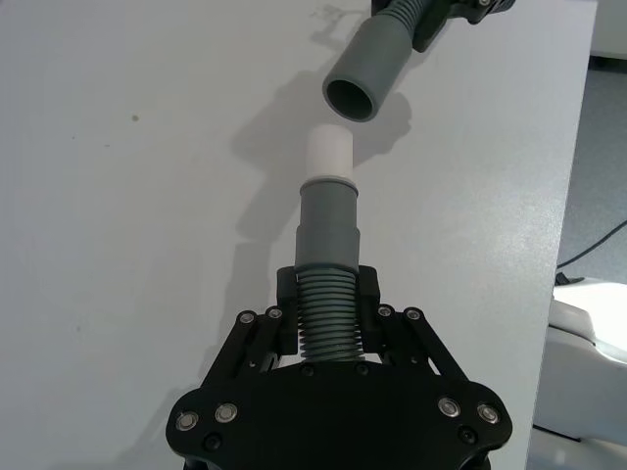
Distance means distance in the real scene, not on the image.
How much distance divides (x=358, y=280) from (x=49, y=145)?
306mm

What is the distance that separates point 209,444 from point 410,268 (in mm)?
211

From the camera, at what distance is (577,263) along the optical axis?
1.001 meters

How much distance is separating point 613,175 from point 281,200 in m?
1.180

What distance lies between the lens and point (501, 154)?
31.3 centimetres

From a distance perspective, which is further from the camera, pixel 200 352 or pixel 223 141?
pixel 223 141

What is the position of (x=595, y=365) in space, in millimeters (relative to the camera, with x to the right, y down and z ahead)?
(391, 179, 528)

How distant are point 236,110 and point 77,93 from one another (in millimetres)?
144

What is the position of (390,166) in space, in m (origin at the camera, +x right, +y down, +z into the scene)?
(0.062, -0.056, 0.309)

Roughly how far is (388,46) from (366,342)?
0.150 meters

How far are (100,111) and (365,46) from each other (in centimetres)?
25.9

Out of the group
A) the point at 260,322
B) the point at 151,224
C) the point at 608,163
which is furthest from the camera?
the point at 608,163

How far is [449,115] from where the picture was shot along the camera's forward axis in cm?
32.5

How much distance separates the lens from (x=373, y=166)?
309 mm

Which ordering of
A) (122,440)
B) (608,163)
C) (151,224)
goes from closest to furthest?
1. (122,440)
2. (151,224)
3. (608,163)

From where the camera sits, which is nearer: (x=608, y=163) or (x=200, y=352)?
(x=200, y=352)

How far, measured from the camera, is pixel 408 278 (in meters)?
0.283

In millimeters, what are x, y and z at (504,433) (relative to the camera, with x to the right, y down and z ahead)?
(52, 53, 103)

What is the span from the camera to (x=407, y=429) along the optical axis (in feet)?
0.335

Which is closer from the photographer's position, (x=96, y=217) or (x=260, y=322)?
(x=260, y=322)

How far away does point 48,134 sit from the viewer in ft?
1.074

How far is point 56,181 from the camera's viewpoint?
1.026ft

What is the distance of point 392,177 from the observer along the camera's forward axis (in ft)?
1.006
